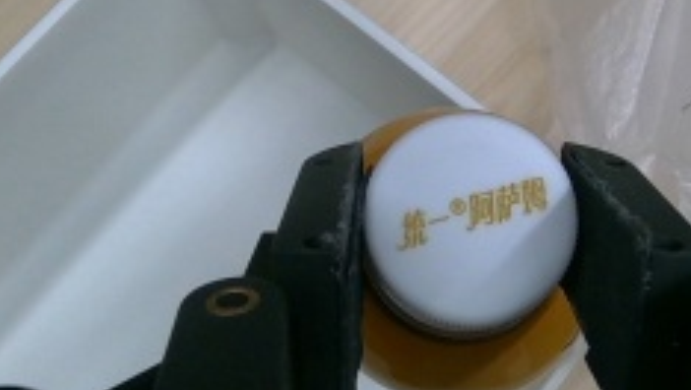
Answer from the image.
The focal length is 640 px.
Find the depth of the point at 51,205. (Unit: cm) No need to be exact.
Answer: 28 cm
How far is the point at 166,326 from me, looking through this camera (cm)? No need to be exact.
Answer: 28 cm
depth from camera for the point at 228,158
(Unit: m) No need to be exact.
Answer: 0.29 m
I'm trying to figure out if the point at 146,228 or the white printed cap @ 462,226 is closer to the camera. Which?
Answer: the white printed cap @ 462,226
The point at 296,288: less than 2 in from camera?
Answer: no
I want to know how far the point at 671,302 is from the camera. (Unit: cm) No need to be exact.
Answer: 7 cm
